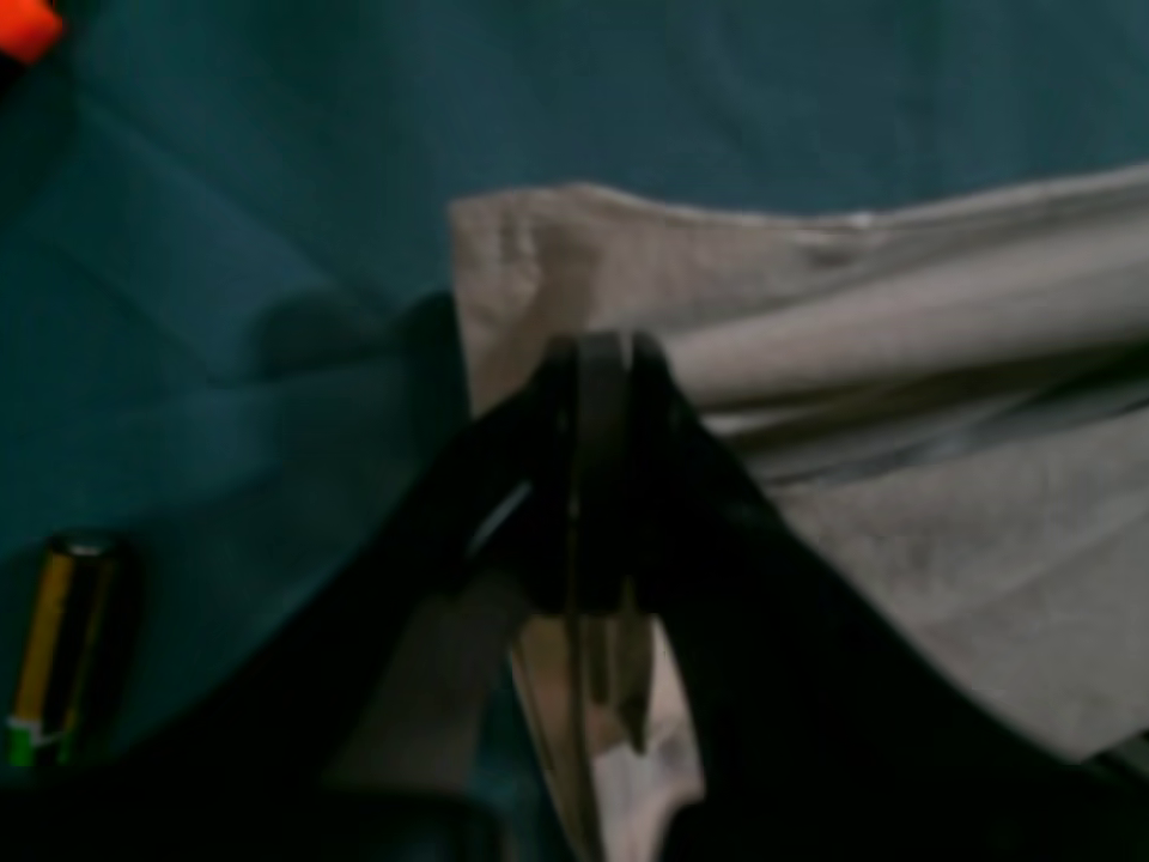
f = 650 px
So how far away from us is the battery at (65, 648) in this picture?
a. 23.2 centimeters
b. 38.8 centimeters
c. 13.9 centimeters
c.
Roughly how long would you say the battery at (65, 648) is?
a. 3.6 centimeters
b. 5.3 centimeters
b.
